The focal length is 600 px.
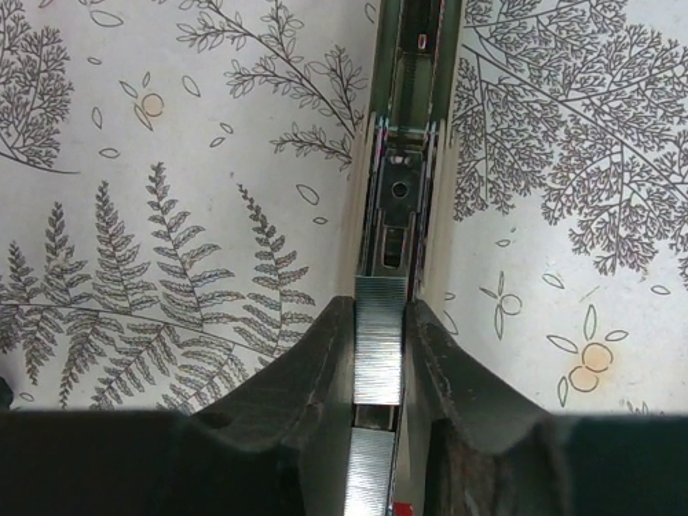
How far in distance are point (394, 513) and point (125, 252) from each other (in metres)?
0.117

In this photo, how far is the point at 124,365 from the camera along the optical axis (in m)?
0.203

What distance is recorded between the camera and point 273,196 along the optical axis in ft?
0.629

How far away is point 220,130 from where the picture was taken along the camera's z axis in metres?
0.192

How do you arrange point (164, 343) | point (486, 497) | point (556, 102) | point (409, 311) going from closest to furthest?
point (486, 497) → point (409, 311) → point (556, 102) → point (164, 343)

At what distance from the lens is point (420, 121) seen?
15.7 cm

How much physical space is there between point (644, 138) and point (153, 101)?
0.155 metres

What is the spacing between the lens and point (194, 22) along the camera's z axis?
191 millimetres

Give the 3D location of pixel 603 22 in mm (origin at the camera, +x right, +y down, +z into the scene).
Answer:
(79, -72, 173)

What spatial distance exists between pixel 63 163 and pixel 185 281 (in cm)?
5.6

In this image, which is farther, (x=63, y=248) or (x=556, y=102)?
(x=63, y=248)

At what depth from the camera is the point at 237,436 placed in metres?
0.069

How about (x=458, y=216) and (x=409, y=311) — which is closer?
(x=409, y=311)

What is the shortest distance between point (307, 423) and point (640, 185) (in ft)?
0.473

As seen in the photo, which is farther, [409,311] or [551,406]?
[551,406]

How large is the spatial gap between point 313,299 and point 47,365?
94mm

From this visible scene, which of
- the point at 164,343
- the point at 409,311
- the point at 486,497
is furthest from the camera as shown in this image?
the point at 164,343

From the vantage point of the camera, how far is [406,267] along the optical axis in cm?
15.6

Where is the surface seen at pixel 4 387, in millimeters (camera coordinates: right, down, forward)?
(-113, 43, 207)

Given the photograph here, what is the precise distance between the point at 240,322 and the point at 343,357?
3.27 inches

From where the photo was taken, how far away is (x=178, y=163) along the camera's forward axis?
19.5cm

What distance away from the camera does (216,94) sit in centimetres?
19.2

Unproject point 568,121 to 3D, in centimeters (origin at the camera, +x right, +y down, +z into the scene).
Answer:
(6.9, -4.2, 17.7)
